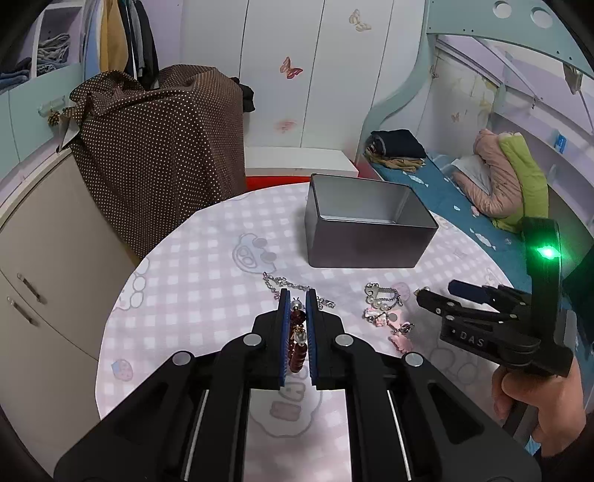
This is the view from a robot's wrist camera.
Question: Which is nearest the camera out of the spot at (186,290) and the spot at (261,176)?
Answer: the spot at (186,290)

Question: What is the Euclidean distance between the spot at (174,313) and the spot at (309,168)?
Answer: approximately 103.0cm

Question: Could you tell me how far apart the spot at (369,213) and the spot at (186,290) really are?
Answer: approximately 25.9cm

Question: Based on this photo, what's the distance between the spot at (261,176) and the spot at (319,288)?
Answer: approximately 94.0cm

